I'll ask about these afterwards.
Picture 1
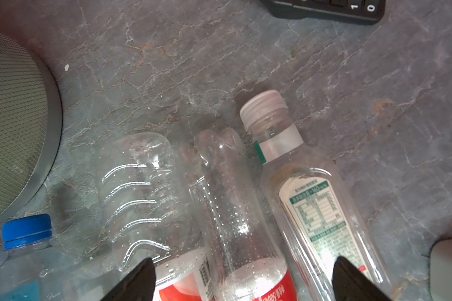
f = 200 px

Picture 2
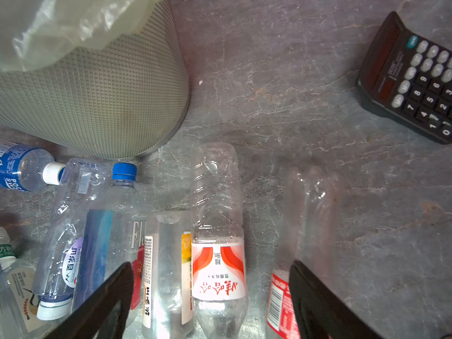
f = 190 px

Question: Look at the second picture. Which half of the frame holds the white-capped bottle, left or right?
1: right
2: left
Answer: 2

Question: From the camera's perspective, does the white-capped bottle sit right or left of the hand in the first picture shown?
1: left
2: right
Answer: 2

